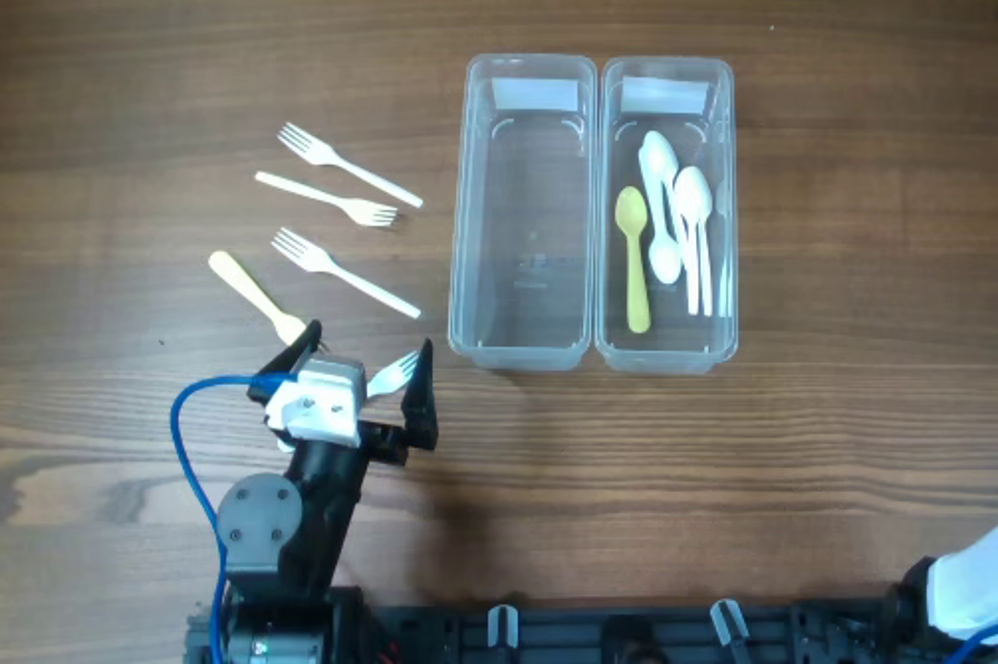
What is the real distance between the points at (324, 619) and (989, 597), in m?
0.455
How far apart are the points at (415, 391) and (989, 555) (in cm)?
43.1
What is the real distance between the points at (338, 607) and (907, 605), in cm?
43.1
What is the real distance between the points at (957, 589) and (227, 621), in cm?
52.2
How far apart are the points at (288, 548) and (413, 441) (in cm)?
16.3
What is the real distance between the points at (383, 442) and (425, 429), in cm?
3.7
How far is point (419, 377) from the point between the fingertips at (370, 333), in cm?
7.3
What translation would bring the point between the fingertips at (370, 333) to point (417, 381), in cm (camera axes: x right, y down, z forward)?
4.9, 3.6, -4.4
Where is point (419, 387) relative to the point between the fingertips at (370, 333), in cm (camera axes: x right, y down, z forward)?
5.1, 4.1, -4.9
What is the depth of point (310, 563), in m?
0.656
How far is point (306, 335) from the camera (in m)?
0.749
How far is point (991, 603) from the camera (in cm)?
60.6
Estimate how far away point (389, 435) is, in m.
0.692
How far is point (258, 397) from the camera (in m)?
0.714
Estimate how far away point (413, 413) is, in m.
0.700
